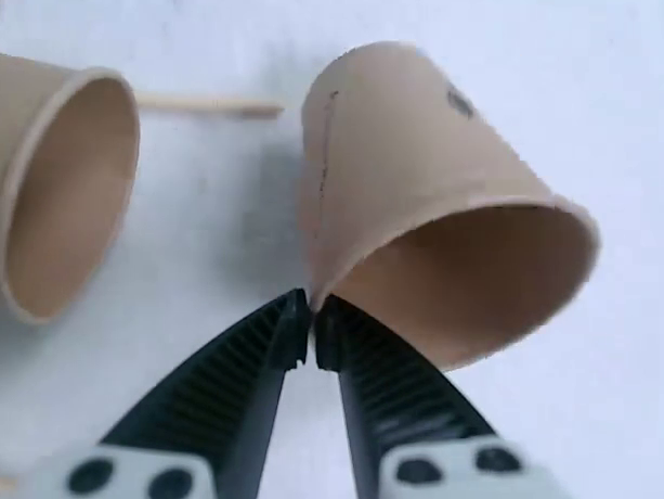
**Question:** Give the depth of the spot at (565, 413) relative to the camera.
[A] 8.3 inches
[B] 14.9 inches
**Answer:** [A]

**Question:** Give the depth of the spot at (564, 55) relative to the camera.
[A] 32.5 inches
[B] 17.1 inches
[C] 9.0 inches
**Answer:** [C]

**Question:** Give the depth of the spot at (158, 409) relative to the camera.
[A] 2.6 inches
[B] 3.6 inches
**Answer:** [B]

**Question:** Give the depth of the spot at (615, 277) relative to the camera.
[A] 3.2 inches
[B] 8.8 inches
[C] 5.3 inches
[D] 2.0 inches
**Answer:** [B]

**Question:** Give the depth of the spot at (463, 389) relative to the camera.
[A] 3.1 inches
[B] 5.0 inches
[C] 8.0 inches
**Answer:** [C]

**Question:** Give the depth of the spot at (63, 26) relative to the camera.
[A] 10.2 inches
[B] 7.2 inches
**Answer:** [B]

